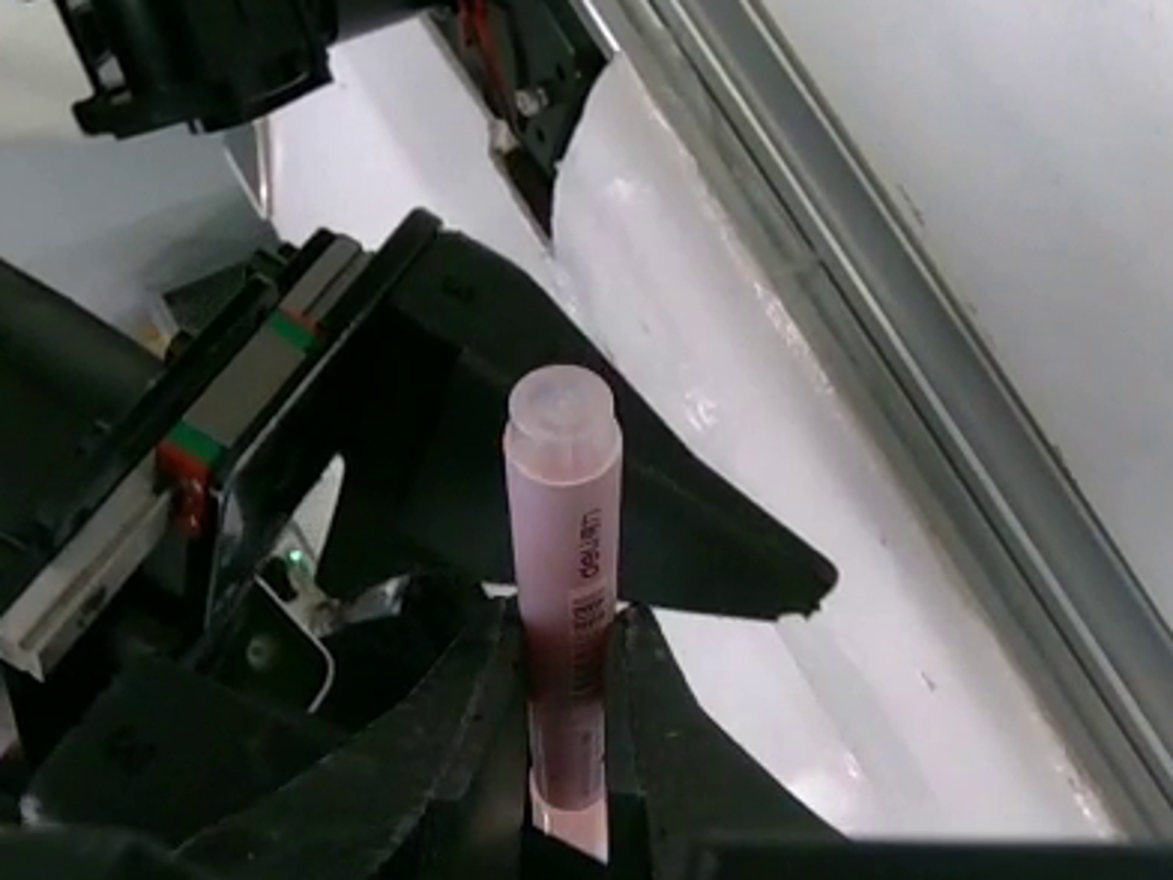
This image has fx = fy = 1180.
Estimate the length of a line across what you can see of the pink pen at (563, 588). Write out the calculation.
Physical size ≈ 1.0 cm
Opposite edges: (519, 588), (614, 588)
Apparent size = 614 − 519 = 95 px
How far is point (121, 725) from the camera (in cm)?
13.4
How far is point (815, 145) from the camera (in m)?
0.340
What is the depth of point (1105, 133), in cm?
24.9
